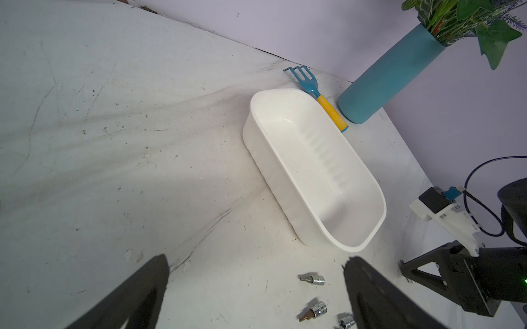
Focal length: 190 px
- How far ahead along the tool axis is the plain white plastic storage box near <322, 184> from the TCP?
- 0.23 m
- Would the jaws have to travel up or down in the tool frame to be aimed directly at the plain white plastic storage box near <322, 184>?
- down
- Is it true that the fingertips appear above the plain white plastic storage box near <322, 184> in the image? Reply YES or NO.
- NO
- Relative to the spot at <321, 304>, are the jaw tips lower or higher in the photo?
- higher
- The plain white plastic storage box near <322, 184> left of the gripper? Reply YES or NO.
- NO
